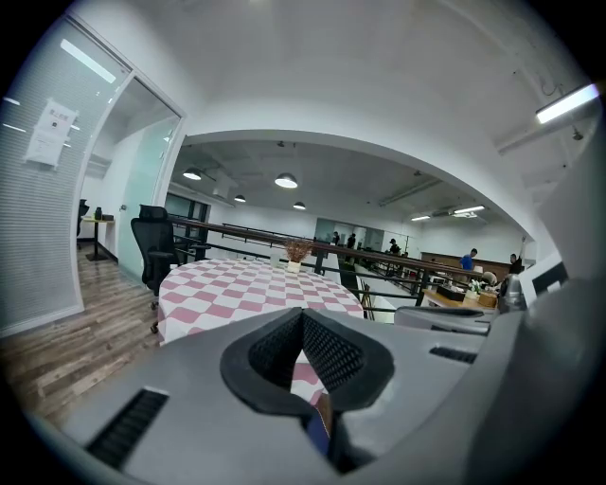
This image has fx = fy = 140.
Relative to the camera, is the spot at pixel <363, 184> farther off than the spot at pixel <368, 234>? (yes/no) No
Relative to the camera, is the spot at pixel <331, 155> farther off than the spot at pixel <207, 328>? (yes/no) Yes
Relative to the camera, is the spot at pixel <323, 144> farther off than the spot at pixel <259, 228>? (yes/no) No
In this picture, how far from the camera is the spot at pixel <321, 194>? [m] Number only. 5.78
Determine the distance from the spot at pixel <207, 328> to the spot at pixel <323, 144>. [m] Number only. 1.85
